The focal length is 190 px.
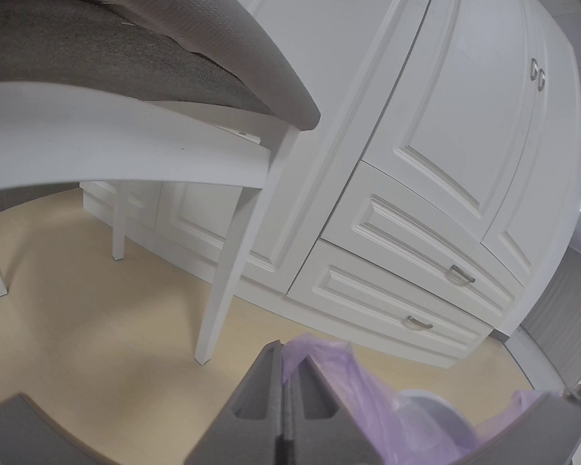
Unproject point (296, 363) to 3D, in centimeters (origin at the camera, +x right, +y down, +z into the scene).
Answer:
(0.3, 5.4, 6.9)

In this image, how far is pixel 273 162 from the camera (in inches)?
7.08

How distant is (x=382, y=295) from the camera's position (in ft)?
1.498

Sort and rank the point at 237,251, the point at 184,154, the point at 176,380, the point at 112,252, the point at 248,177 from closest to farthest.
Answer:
the point at 184,154 → the point at 248,177 → the point at 237,251 → the point at 176,380 → the point at 112,252

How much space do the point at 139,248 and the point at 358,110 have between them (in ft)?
2.193

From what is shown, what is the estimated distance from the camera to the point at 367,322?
48.5 centimetres

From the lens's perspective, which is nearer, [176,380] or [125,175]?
[125,175]

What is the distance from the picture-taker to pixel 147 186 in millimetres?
420

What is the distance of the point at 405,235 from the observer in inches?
15.57

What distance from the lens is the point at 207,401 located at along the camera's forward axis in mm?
239

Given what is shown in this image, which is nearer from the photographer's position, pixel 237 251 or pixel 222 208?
pixel 237 251

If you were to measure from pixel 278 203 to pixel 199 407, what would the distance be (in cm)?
41.6

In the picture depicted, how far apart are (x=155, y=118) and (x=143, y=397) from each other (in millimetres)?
381

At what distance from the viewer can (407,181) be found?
363mm

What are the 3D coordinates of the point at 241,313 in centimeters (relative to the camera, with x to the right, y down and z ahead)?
(-12.9, 21.0, 46.4)

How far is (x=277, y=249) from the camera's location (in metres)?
0.441

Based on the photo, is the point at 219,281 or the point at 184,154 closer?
the point at 184,154

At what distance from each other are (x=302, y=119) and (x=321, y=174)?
24.2cm

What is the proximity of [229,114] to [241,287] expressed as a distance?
1.387 feet

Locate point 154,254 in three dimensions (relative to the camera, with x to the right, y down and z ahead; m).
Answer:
(-0.406, 0.062, 0.494)

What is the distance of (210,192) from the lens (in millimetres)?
414

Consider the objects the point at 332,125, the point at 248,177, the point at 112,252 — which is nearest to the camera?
the point at 248,177

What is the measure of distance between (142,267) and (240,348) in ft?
1.124
